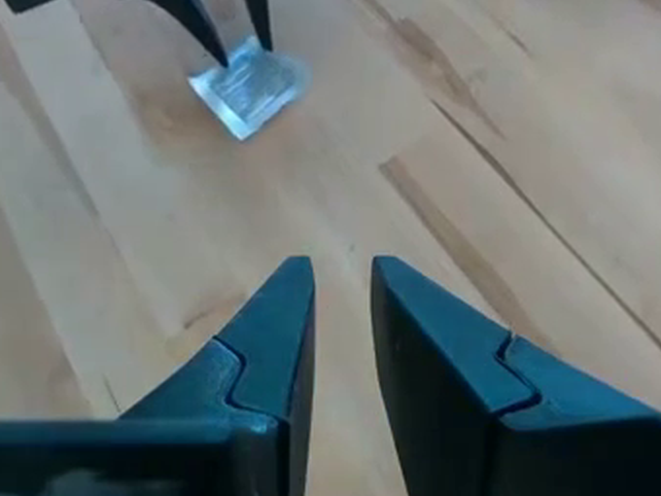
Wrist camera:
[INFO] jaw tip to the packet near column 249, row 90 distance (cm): 24.9
